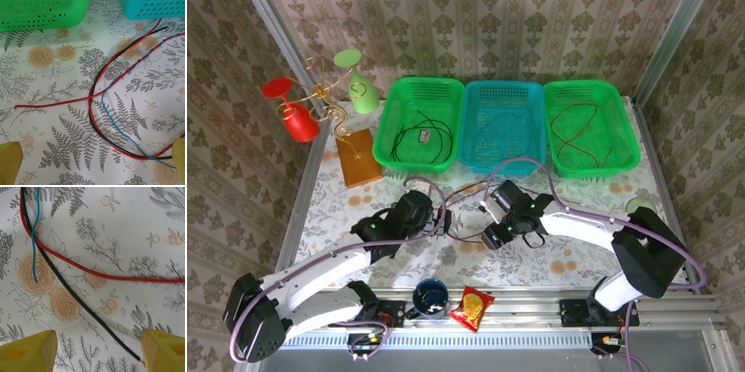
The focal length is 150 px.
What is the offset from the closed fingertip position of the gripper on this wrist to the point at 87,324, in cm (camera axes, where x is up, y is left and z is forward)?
(-0.5, 0.9, 4.1)

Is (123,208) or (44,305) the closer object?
(123,208)

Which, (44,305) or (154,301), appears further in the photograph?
(44,305)

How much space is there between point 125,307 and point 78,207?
0.096m

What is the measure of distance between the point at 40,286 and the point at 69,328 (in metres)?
0.048

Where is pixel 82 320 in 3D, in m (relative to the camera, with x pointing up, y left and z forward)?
(-0.037, 0.009, 0.135)

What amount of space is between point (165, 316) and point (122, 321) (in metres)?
0.035

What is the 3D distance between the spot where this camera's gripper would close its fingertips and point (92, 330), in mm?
42

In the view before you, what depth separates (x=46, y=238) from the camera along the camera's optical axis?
0.140 metres

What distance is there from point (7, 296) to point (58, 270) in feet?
0.207

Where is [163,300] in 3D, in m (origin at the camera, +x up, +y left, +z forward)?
(-0.017, -0.057, 0.117)

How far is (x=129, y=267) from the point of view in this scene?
12.3 centimetres

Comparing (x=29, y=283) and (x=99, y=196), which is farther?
(x=29, y=283)

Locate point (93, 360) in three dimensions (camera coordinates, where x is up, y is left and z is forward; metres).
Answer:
(-0.073, -0.001, 0.135)

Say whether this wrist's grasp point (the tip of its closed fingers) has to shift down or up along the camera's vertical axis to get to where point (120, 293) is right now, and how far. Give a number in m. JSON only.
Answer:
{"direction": "up", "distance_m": 0.024}

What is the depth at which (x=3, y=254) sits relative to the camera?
153 mm

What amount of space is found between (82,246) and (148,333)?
86 millimetres

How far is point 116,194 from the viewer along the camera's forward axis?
0.403 feet

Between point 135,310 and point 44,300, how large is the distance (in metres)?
0.084

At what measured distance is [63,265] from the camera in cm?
13.7

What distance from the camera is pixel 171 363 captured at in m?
0.057

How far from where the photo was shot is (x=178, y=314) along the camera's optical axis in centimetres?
11.5

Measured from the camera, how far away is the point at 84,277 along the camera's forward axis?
0.133 m

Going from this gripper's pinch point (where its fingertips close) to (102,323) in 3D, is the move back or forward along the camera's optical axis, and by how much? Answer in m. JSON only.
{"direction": "forward", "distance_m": 0.037}

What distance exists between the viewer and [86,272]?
133 millimetres
